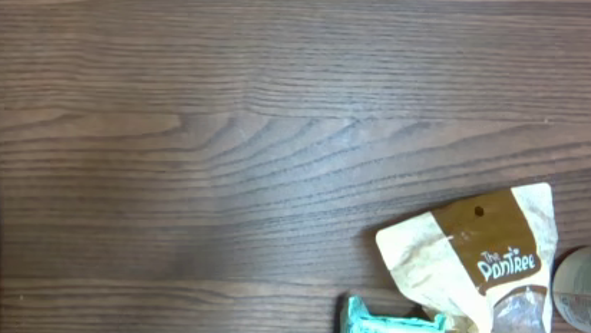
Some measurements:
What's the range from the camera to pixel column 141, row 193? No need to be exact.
~33 cm.
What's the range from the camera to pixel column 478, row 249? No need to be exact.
~32 cm.
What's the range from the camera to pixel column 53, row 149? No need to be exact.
~32 cm.
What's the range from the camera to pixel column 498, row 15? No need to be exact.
~38 cm.
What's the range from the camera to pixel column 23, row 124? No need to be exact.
~32 cm.
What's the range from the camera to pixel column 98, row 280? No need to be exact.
~32 cm.
